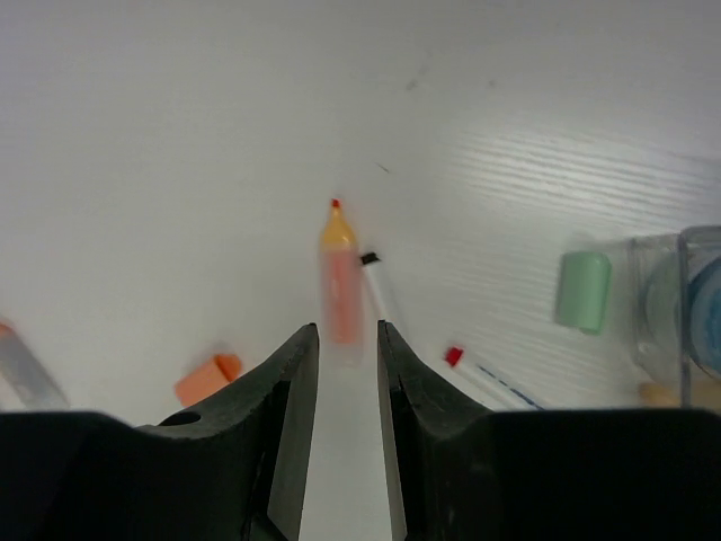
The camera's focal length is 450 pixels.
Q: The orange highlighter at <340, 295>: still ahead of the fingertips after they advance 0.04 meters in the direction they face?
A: yes
